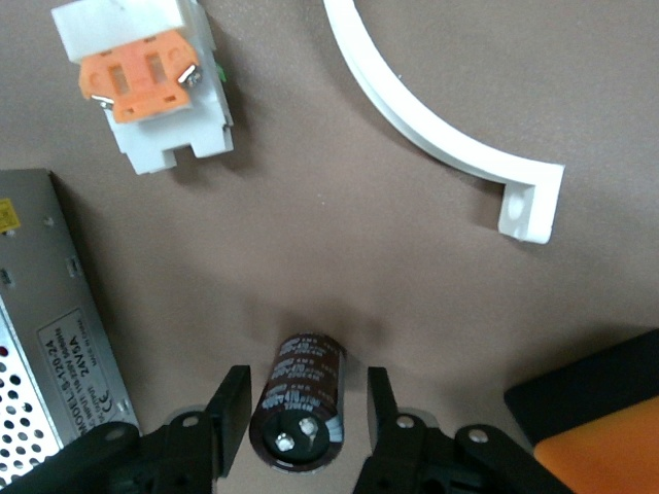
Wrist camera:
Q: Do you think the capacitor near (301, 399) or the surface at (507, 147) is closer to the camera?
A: the capacitor near (301, 399)
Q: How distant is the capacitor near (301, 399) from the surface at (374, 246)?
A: about 62 millimetres
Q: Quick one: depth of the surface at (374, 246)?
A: about 151 millimetres
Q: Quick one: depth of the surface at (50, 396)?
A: about 131 millimetres
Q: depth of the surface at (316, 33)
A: about 134 millimetres
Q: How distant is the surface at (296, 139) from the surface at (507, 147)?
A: about 75 millimetres
